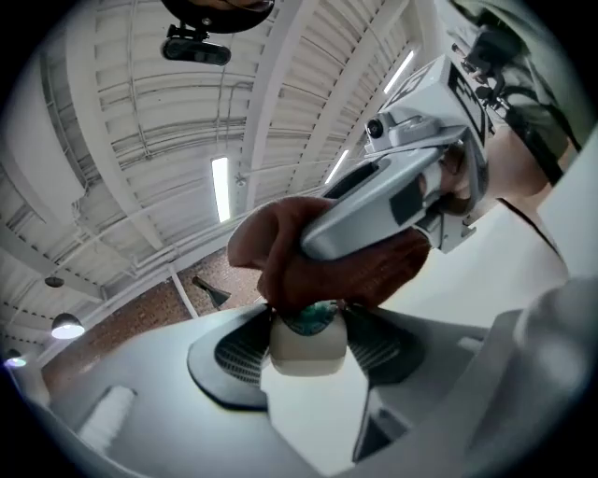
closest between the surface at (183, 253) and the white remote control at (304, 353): The white remote control at (304, 353).
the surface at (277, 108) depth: 1.70 m.
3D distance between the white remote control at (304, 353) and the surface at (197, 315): 2.74 m.
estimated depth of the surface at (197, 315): 1.82 m.
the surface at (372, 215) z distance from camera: 0.06 m.
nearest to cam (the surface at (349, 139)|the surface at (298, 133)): The surface at (298, 133).
